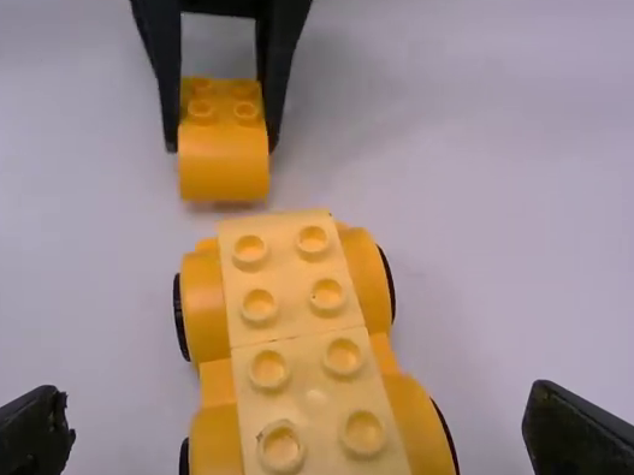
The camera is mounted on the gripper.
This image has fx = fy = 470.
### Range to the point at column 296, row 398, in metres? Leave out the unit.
0.099

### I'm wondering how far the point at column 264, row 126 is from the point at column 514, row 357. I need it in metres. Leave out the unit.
0.116

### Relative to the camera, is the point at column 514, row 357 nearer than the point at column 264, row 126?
Yes.

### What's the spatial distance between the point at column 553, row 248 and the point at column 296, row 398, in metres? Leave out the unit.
0.124

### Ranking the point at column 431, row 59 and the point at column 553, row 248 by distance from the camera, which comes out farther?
point at column 431, row 59

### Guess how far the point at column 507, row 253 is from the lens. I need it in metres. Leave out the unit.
0.174

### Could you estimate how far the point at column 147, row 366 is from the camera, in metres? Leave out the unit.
0.143

